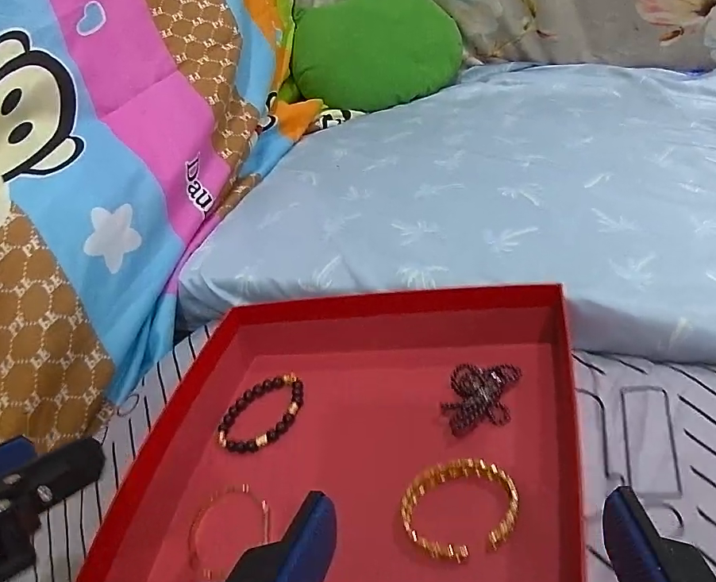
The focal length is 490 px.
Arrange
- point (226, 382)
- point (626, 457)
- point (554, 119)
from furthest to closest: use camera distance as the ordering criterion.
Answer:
point (554, 119)
point (226, 382)
point (626, 457)

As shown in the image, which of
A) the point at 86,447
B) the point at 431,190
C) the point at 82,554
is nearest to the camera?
the point at 86,447

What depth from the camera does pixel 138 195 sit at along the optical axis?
1.483 ft

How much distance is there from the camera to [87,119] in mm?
445

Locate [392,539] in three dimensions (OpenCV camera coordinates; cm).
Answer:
(1.4, 12.3, 22.3)

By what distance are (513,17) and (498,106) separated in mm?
320

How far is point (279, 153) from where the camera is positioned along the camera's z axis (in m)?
0.710

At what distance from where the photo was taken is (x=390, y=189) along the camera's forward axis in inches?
20.16

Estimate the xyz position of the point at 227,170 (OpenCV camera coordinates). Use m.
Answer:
(-0.163, -0.149, 0.578)

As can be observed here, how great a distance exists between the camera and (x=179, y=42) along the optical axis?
53.4 centimetres

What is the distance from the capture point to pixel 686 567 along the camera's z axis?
2.51 inches

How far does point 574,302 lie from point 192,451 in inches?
10.55

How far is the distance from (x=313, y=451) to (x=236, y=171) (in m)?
0.434

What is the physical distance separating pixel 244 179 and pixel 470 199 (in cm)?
31.9

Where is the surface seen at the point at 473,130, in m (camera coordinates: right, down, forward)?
(0.147, -0.223, 0.638)

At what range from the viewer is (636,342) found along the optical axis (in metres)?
0.271

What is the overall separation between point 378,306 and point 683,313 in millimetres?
200

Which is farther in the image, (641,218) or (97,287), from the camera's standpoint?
(97,287)

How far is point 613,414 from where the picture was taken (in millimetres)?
246

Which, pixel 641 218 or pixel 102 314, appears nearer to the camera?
pixel 641 218

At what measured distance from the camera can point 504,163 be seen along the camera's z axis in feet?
1.684

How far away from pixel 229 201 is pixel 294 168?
0.383ft

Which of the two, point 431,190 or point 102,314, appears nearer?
point 102,314
